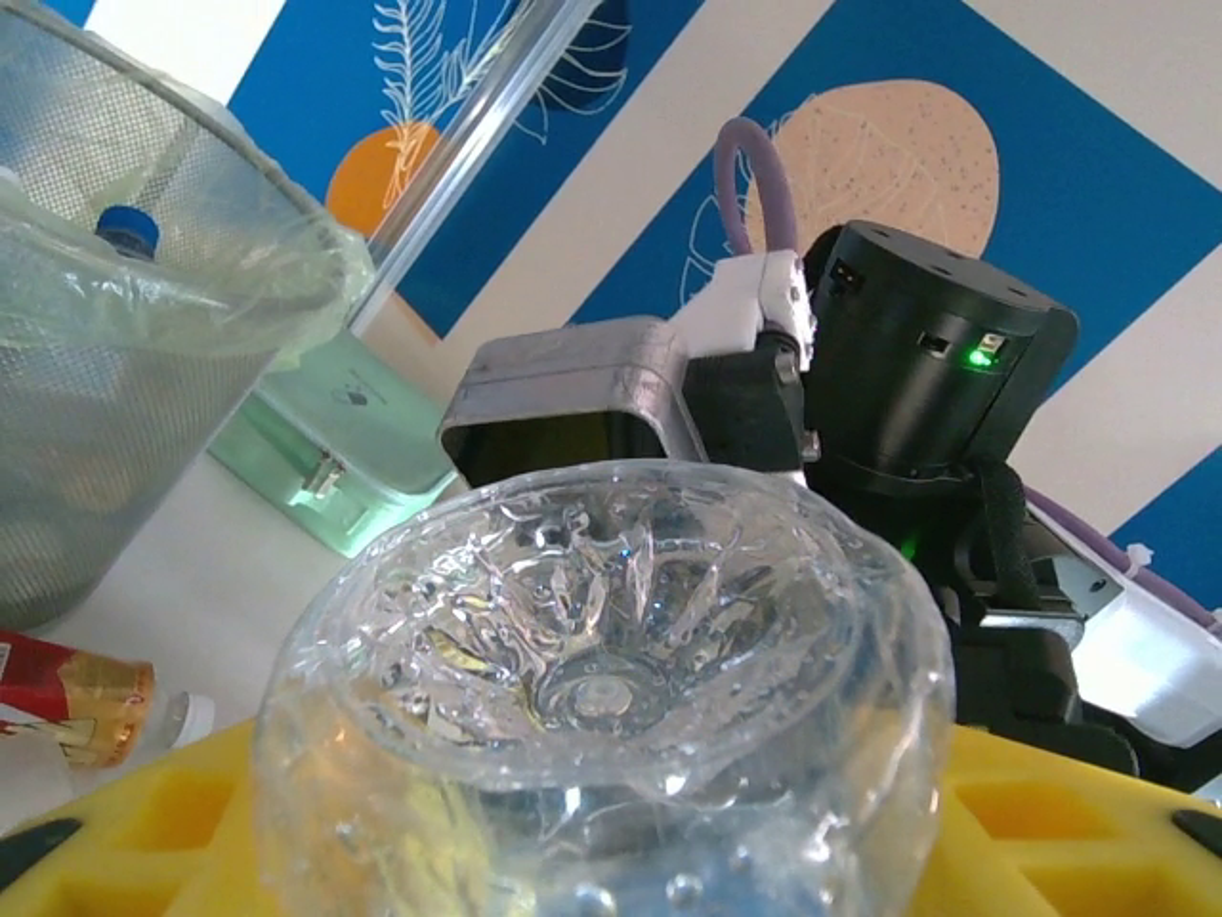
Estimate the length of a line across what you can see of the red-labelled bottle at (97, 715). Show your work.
Actual size ~ 5.7 cm
Edge pixels: (85, 767), (111, 658)
Size in pixels = sqrt((111 - 85)**2 + (767 - 658)**2) = 112 px
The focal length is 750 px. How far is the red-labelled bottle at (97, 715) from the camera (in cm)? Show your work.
Depth = focal length * actual size / size in pixels = 750 * 5.7 / 112 = 38.2 cm
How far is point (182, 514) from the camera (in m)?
0.601
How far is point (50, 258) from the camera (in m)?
0.272
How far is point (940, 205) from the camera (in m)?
0.715
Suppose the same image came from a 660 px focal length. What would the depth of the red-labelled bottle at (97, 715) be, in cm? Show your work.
Depth = focal length * actual size / size in pixels = 660 * 5.7 / 112 = 33.6 cm
